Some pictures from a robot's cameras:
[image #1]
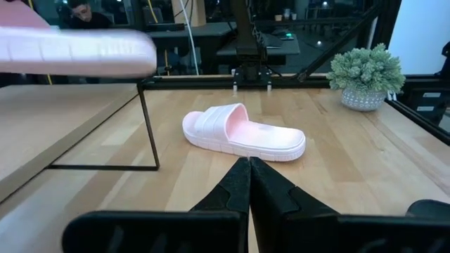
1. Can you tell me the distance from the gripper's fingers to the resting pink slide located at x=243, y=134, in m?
0.309
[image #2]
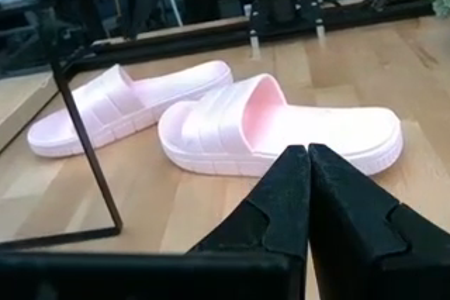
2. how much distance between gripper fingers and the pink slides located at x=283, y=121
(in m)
0.331
